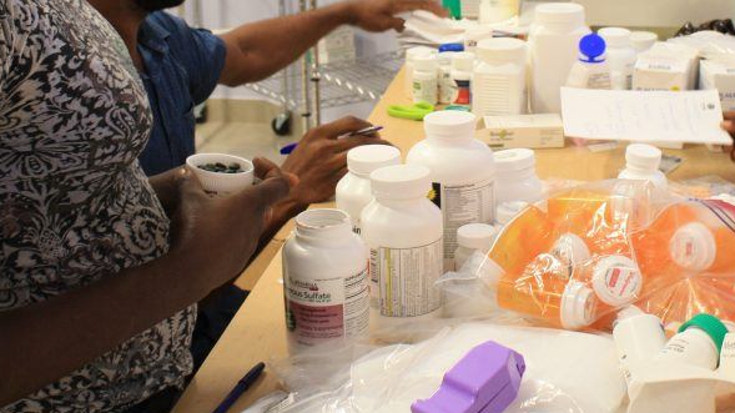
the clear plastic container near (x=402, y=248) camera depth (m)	1.29
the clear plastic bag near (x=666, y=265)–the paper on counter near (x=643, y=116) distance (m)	0.54
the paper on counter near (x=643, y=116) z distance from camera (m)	1.82
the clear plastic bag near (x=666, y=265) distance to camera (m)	1.29
